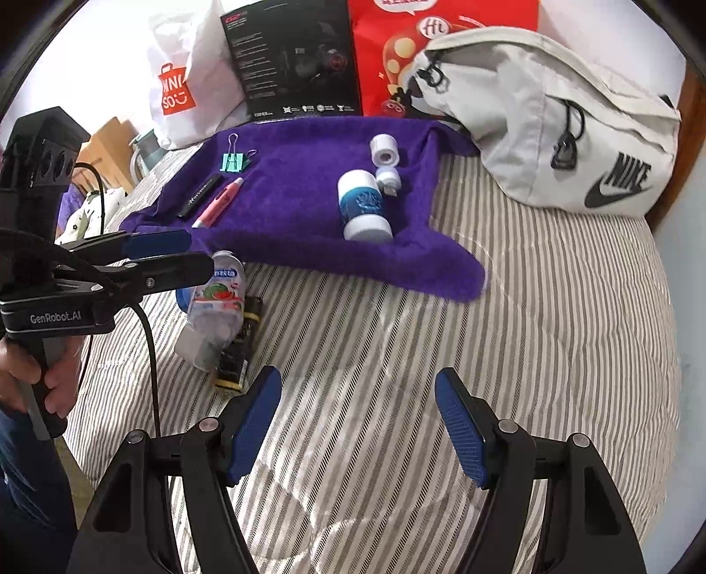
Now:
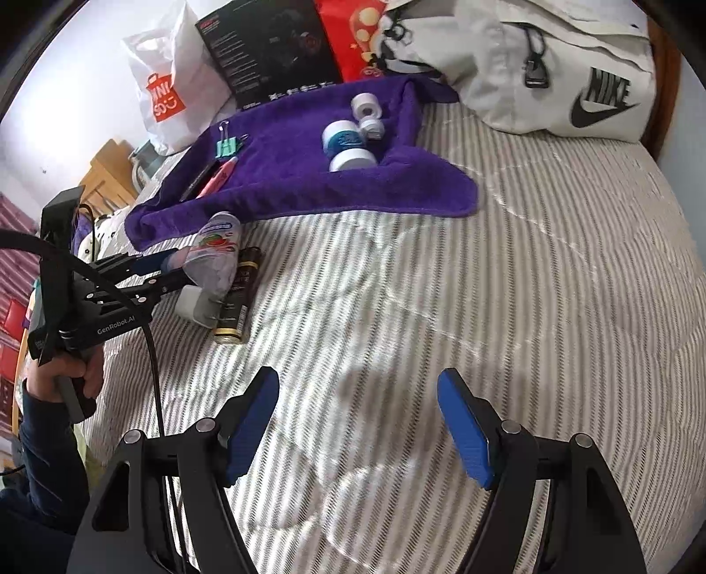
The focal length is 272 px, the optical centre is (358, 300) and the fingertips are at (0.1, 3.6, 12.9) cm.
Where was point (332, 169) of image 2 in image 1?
[347, 236]
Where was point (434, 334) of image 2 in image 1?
[423, 418]
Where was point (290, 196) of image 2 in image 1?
[299, 253]
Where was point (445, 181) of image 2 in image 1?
[456, 268]
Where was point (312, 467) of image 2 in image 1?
[306, 514]
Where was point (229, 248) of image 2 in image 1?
[236, 305]
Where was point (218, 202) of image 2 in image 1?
[222, 239]
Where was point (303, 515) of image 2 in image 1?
[295, 550]
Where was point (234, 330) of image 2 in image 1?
[236, 385]
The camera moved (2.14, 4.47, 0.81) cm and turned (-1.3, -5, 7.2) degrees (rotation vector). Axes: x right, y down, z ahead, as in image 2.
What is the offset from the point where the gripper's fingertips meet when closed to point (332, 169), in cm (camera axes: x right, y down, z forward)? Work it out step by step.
Match in image 1: (347, 236)
Lens distortion: too large to triangulate
Estimated depth ≈ 18.3 cm
Right of the camera ≈ -1.9 cm
Down from the camera ≈ -9.6 cm
From the fingertips = (right, down, depth) - fingertips = (-1.9, -9.6, 18.3) - (0.1, 3.6, 12.9) = (-2.0, -13.2, 5.4) cm
Between the fingers? no
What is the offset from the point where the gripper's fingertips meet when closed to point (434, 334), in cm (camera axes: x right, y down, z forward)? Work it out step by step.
Match in image 1: (423, 418)
Lens distortion: too large to triangulate
Estimated depth ≈ 14.7 cm
Right of the camera = (x - centre x) × depth / focal length = (434 - 358) × 14.7 / 272 = 4.1 cm
Down from the camera = (y - centre y) × depth / focal length = (334 - 300) × 14.7 / 272 = 1.8 cm
From the fingertips = (right, down, depth) - fingertips = (4.1, 1.8, 14.7) - (0.1, 3.6, 12.9) = (4.0, -1.8, 1.8) cm
Between the fingers? no
